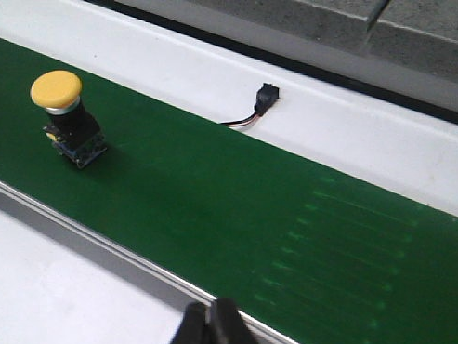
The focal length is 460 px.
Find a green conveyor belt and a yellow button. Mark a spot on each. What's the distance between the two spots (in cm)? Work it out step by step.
Green conveyor belt: pixel (383, 283), depth ~ 31.7 cm
Yellow button: pixel (57, 88), depth ~ 34.0 cm
Offset in the image plane ~ 27.1 cm
Depth offset = 34.0 - 31.7 = 2.3 cm
Total distance = sqrt(offset in the image plane**2 + depth offset**2) = sqrt(27.1**2 + 2.3**2) = 27.2 cm
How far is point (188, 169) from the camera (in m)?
0.386
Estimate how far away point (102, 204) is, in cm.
37.1
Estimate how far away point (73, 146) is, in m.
0.371
